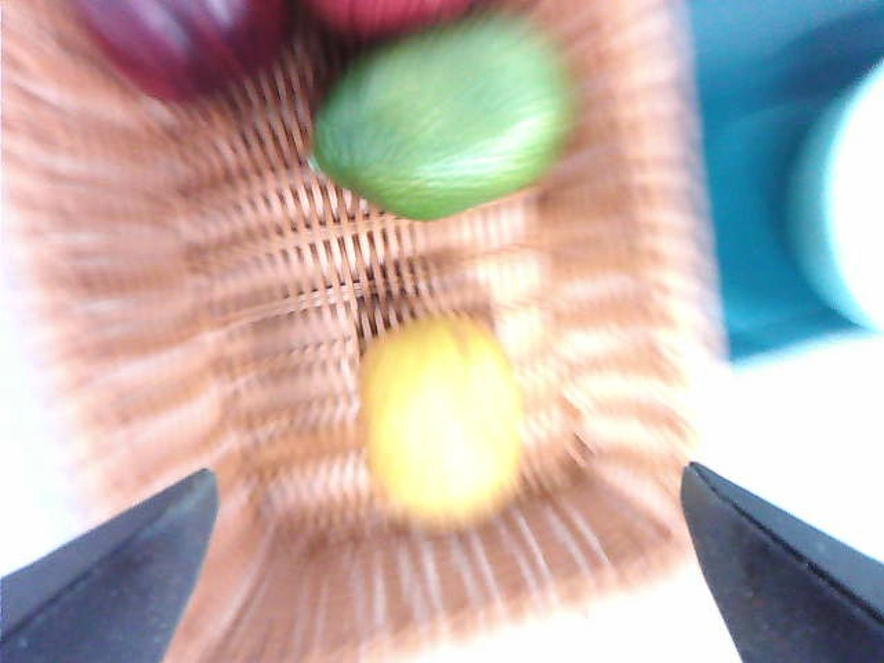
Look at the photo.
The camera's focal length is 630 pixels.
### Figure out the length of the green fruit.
9.3 centimeters

